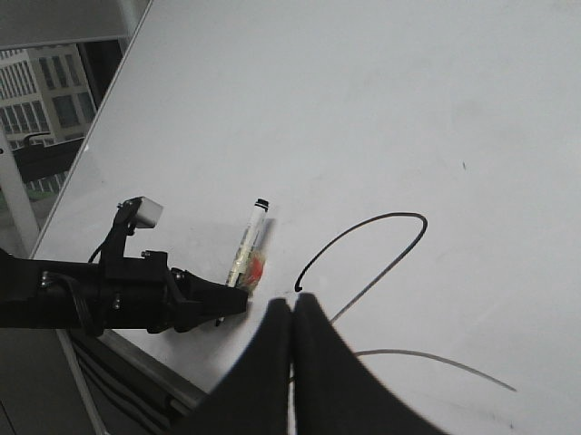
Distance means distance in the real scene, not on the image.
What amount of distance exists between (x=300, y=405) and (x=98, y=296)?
328mm

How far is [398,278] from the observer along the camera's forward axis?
1.206 ft

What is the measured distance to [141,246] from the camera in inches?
25.03

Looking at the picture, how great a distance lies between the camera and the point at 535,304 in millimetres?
298

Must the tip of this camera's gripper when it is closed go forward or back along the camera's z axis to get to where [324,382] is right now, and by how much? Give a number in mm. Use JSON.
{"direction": "back", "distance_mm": 43}

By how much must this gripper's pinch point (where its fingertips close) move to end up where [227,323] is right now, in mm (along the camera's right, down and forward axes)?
(-71, 90, 355)

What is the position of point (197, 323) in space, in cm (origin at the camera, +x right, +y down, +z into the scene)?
(-8.5, 10.2, 39.4)

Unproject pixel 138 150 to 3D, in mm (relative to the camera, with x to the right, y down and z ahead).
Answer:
(-263, -97, 754)

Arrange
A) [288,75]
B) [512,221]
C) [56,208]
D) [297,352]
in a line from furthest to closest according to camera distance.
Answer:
[56,208]
[288,75]
[512,221]
[297,352]

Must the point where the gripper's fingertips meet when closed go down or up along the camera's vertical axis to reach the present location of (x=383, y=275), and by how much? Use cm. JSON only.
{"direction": "down", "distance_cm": 2.5}

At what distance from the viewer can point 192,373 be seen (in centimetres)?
47.5

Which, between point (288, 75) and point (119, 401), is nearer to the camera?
point (288, 75)

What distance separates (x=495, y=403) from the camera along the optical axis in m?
0.291

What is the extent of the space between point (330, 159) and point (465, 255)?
181 mm

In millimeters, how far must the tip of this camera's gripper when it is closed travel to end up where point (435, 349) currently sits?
245

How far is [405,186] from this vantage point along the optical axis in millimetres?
398

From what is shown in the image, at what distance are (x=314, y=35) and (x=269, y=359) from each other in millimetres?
544

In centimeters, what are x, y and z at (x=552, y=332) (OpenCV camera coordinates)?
(16.4, 7.9, 28.5)

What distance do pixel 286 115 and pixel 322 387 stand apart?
0.491 m

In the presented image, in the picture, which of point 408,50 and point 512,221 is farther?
point 408,50

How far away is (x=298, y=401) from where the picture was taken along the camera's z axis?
0.250ft

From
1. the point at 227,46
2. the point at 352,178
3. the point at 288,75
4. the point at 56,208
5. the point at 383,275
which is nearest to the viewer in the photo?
the point at 383,275

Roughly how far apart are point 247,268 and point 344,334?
0.131 meters

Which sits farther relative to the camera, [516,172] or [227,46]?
[227,46]

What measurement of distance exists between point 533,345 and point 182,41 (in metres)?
0.737

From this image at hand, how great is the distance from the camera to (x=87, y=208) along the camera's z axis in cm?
79.6

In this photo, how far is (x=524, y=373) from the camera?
0.286m
